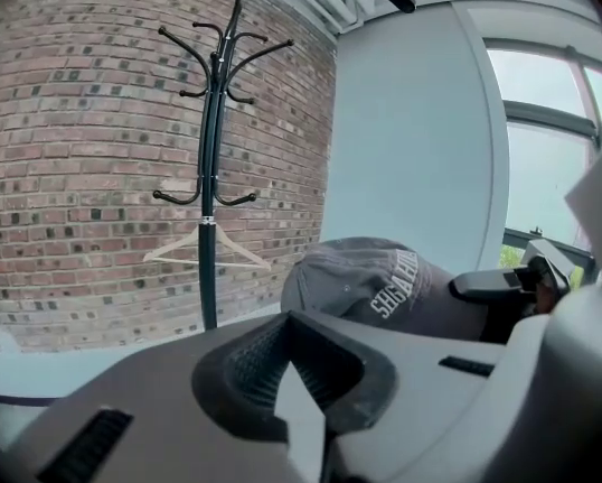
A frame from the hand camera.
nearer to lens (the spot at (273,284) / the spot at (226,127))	spot at (226,127)
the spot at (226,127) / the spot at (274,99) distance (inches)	14.8
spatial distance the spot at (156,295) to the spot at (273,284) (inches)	28.4
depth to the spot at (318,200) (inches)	50.9
